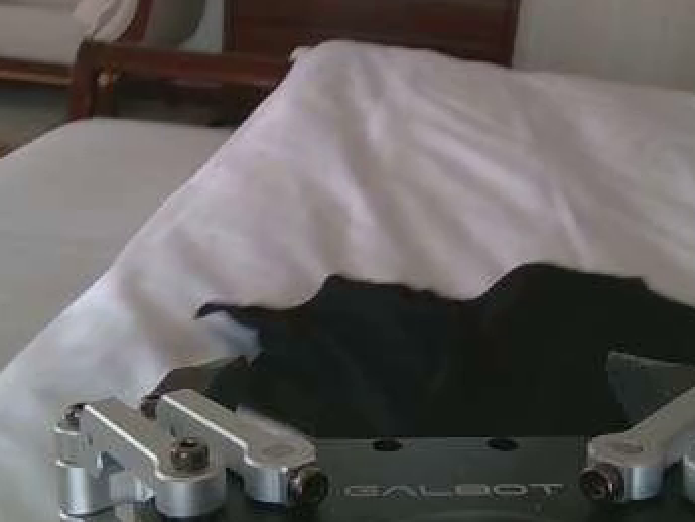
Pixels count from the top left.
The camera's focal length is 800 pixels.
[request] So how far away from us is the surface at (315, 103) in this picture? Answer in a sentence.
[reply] The surface at (315, 103) sits 1.171m from the camera.
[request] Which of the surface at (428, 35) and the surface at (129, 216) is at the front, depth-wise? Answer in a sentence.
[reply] From the camera's viewpoint, the closer of the surface at (428, 35) and the surface at (129, 216) is the surface at (129, 216).
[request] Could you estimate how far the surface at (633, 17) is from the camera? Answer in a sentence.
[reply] In camera coordinates, the surface at (633, 17) has a depth of 3.391m.
